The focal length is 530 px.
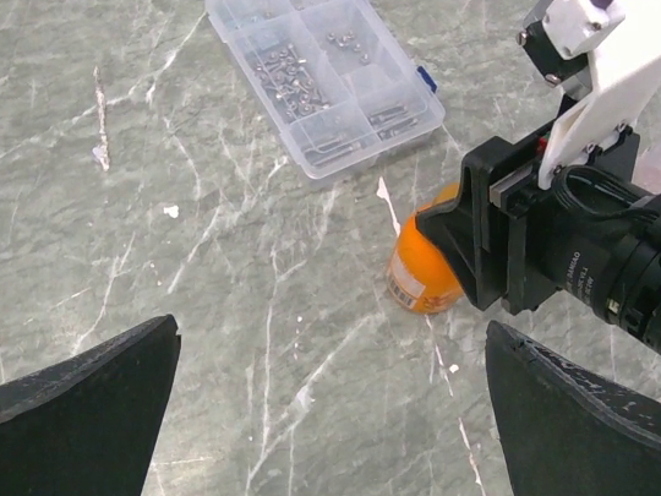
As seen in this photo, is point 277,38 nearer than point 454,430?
No

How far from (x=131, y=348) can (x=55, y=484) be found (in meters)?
0.035

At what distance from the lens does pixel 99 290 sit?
405 mm

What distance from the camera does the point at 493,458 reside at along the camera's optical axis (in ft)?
1.277

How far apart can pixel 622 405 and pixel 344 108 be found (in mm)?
390

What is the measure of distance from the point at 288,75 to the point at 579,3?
12.53 inches

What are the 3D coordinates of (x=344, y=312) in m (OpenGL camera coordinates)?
(0.012, -0.052, -0.420)

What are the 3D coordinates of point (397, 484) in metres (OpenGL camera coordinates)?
(0.049, -0.172, -0.375)

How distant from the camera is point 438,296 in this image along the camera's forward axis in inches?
15.22

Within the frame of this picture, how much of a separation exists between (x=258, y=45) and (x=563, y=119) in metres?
0.335

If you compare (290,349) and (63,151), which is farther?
(63,151)

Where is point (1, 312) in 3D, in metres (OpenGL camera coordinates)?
(-0.239, -0.048, -0.391)

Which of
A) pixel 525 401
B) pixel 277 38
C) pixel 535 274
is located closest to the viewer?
pixel 525 401

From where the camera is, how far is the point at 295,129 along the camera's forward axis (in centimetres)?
43.2

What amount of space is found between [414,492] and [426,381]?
82mm

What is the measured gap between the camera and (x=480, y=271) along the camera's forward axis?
0.270 meters

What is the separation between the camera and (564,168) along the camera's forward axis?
0.717ft

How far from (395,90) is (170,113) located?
0.197 metres

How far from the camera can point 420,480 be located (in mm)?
378

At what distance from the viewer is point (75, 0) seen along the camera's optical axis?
0.505 meters

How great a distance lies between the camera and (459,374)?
1.351 ft

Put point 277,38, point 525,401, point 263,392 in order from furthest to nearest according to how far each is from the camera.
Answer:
point 277,38, point 263,392, point 525,401

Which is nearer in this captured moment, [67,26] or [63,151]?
[63,151]
